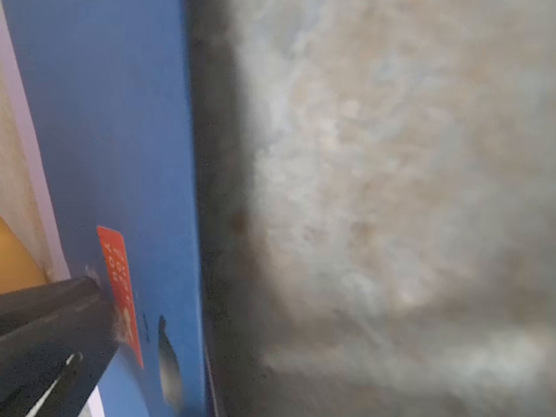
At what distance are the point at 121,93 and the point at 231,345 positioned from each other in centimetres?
5.7

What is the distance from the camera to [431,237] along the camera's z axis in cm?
6.0

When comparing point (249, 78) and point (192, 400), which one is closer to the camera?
point (249, 78)

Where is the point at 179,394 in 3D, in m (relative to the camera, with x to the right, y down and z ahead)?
(-0.026, 0.045, 0.113)

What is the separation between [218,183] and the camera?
86mm

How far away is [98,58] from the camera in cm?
9.3

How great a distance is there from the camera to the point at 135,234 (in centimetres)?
10.9

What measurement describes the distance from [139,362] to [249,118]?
0.302 feet

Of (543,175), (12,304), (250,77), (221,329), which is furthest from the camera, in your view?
(12,304)

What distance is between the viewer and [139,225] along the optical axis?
105mm

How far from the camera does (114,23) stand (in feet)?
0.274

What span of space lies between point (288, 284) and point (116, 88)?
0.172 feet

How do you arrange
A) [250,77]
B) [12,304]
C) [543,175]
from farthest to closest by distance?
1. [12,304]
2. [250,77]
3. [543,175]

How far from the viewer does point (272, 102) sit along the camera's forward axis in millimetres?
70

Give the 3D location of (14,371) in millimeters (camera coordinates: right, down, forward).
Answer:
(-77, 45, 118)

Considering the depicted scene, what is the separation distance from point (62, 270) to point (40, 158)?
47 mm

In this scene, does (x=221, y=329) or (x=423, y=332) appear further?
(x=221, y=329)

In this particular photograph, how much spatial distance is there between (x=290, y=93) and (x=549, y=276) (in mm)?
37

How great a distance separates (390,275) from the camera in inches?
2.60

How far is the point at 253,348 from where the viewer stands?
0.310 ft

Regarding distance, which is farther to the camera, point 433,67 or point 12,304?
point 12,304

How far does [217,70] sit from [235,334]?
5.3 centimetres

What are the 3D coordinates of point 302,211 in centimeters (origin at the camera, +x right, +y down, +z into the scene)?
(0.3, 0.0, 7.3)
